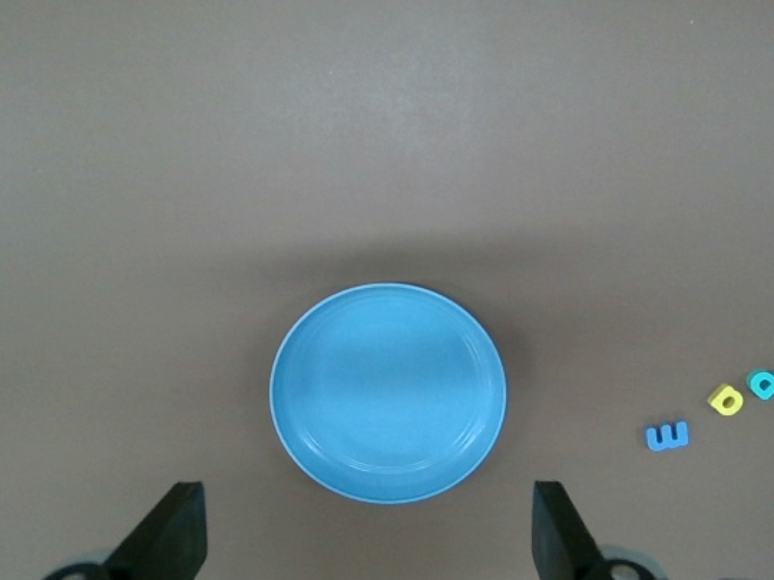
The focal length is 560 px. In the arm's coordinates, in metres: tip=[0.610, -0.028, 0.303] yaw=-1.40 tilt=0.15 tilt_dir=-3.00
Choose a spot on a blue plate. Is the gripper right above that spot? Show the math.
Blue plate: at (386, 393)
Where the gripper would land: (394, 272)
Gap right in the picture ≈ -0.009 m
Gap up in the picture ≈ -0.105 m
Picture right, in the arm's axes = (cos(yaw), sin(yaw)) = (cos(-1.40), sin(-1.40)) = (0.170, -0.985)
Picture up, in the arm's axes = (-sin(yaw), cos(yaw)) = (0.985, 0.170)
Move = gap right · picture right + gap up · picture up = -0.009 · (0.170, -0.985) + (-0.105) · (0.985, 0.170) = (-0.105, -0.009) m
Goal = tip + move = (0.610, -0.028) + (-0.105, -0.009) = (0.505, -0.037) m
Length of the move = √((-0.105)² + (-0.009)²) = 0.105 m
Lined up (within 0.02 m)? 0.105 ≥ 0.02, so no
